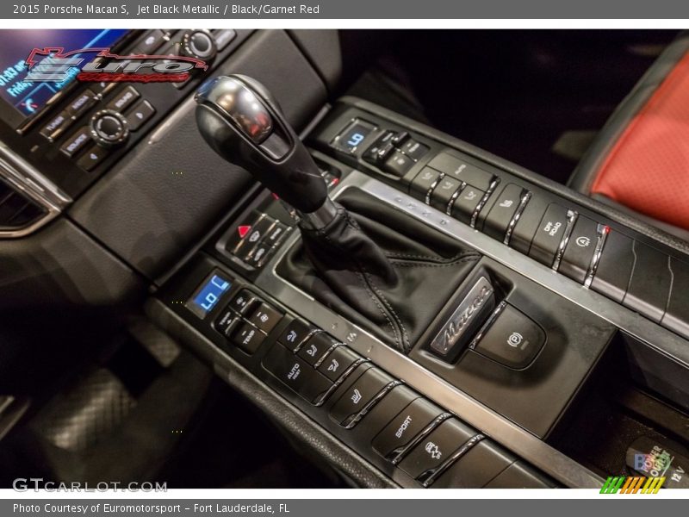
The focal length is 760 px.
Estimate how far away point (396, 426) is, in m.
0.42
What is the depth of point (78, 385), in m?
0.62
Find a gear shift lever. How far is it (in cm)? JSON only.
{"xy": [332, 233], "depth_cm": 43.3}
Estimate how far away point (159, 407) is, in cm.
62.1
